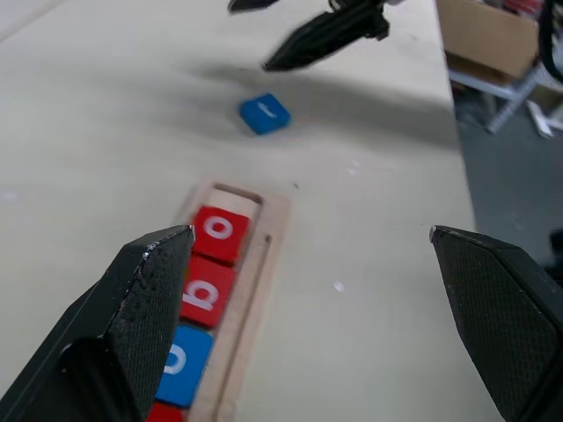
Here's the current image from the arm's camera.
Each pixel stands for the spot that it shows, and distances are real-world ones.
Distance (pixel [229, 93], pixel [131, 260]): 8.8 inches.
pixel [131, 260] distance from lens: 2.8 inches.
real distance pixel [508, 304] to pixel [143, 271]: 2.9 inches.
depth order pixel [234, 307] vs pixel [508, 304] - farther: Pixel [234, 307].
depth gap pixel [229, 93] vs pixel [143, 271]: 7.9 inches.
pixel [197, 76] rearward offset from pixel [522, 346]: 8.2 inches.
